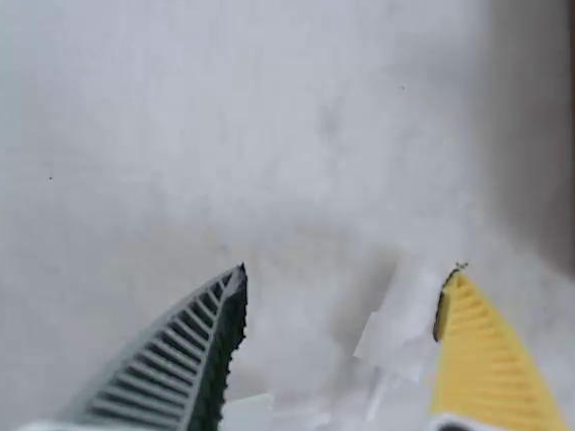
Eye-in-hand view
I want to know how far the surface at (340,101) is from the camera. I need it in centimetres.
19.5
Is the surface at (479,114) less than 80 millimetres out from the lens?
No
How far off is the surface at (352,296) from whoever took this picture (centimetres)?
17.6
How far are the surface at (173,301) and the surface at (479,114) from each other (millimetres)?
145
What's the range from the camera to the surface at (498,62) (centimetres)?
19.5
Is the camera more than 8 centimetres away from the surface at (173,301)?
Yes
